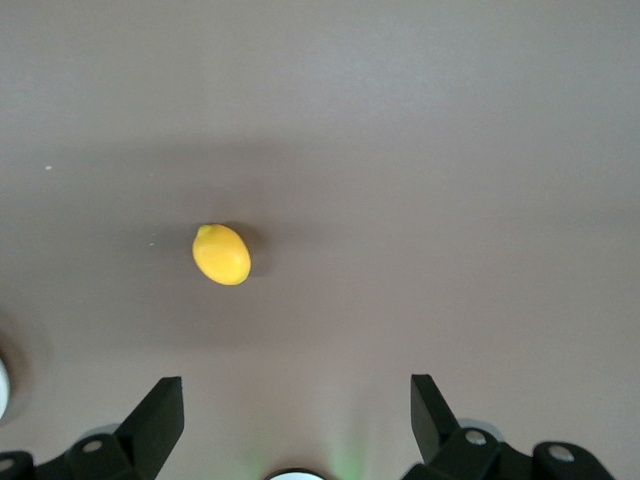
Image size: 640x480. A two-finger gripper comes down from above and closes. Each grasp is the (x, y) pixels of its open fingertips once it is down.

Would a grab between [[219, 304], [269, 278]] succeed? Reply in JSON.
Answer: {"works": false, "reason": "misses"}

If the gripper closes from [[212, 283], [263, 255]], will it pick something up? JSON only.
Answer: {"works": true}

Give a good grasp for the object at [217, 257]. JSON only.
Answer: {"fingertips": [[191, 247], [256, 257]]}

